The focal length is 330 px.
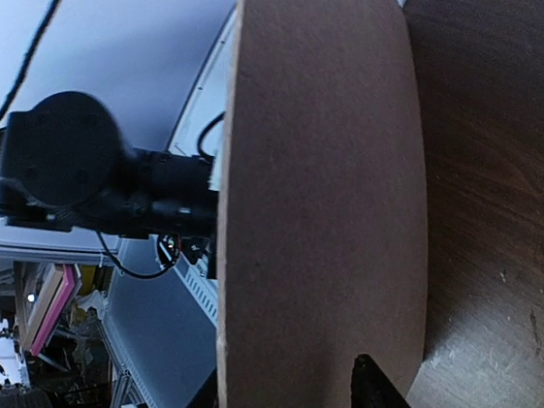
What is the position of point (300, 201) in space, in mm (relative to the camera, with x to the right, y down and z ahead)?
(8, -1, 92)

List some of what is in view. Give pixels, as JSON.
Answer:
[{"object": "board", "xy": [325, 189]}]

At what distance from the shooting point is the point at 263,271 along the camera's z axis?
0.076 meters

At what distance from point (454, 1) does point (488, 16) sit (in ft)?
0.162

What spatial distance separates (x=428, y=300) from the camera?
301 mm

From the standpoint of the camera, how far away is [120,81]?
58.1cm

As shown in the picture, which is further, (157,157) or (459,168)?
(459,168)

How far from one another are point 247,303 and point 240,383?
0.74 inches

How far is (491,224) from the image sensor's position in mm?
267

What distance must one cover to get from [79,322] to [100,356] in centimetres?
219.3

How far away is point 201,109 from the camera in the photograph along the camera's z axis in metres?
0.600

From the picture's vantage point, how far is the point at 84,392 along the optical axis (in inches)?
97.39

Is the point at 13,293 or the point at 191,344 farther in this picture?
the point at 13,293

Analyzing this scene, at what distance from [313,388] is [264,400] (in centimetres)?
2.6

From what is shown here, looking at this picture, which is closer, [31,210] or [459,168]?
[31,210]

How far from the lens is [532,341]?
0.729 feet

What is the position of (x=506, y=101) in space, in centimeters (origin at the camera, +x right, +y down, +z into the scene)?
(23.6, -10.4, 26.2)

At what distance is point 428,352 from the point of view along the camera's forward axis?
0.292 metres
